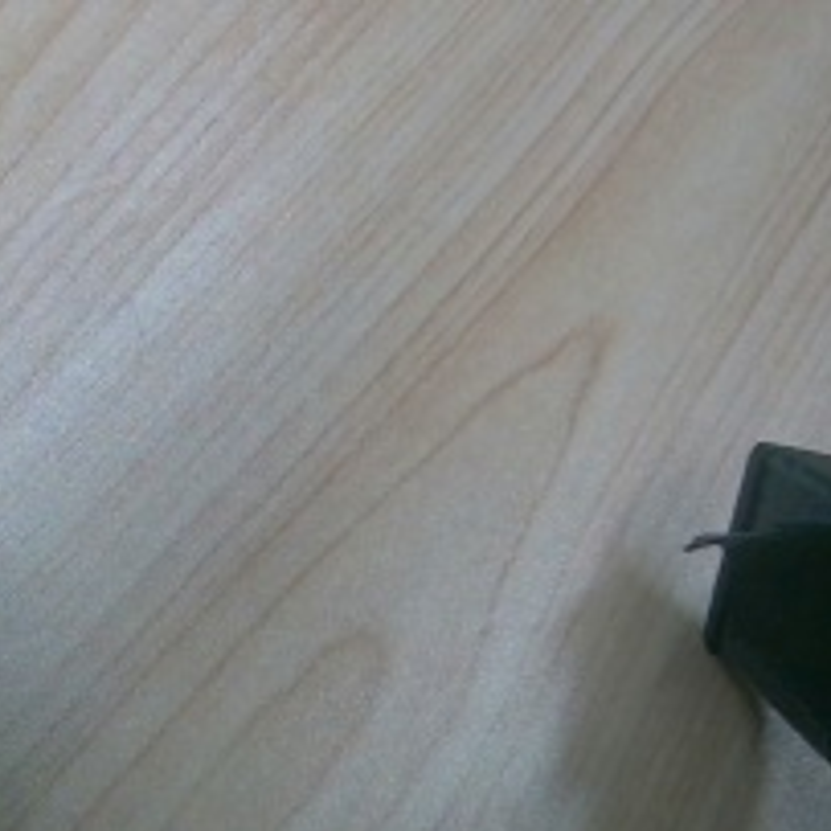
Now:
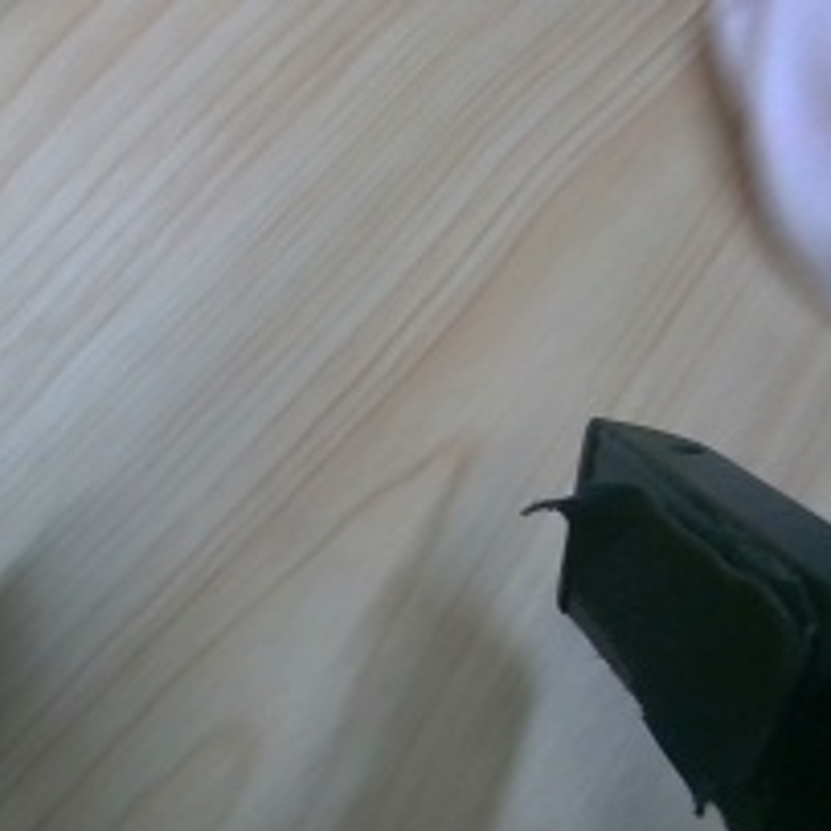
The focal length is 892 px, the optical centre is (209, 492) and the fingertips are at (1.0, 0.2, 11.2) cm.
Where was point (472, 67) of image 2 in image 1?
out of view
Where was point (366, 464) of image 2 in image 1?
[488, 357]
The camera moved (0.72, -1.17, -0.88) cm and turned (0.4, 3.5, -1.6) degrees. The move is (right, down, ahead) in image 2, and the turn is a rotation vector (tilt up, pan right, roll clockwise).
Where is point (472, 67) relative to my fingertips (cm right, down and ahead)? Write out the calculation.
Match in image 1: out of view, so can't triangulate
Depth ≈ 15.1 cm
Right of the camera = (x − centre x) × depth ÷ focal length = (472 − 209) × 15.1 ÷ 892 = 4.5 cm
Down from the camera = (y − centre y) × depth ÷ focal length = (67 − 492) × 15.1 ÷ 892 = -7.2 cm
From the fingertips = (right, down, depth) − fingertips = (4.5, -7.2, 15.1) − (1.0, 0.2, 11.2) = (3.5, -7.4, 3.9) cm
Between the fingers? no
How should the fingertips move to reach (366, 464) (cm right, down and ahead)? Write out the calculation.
Match in image 1: (488, 357)
Lens distortion: small
With the camera's turn undone = (488, 357) rotated by (-0.4, -3.5, 1.6) degrees = (432, 373)
Disparity in y = 373 − 464 = -91 px
Pixels from centre = 373 − 492 = -119 px
Depth = (focal length × move down − pixels from centre × move ahead) ÷ disparity = (892 × (-1.17) − (-119) × (-0.88)) ÷ (-91) = (-1043.64 − 104.72) ÷ (-91) = -1148.36 ÷ (-91) = 12.6 cm
Right of the camera = (x − centre x) × depth ÷ focal length = (366 − 209) × 12.6 ÷ 892 = 2.2 cm
Down from the camera = (y − centre y) × depth ÷ focal length = (464 − 492) × 12.6 ÷ 892 = -0.4 cm
From the fingertips = (right, down, depth) − fingertips = (2.2, -0.4, 12.6) − (1.0, 0.2, 11.2) = (1.2, -0.6, 1.4) cm
Between the fingers? maybe
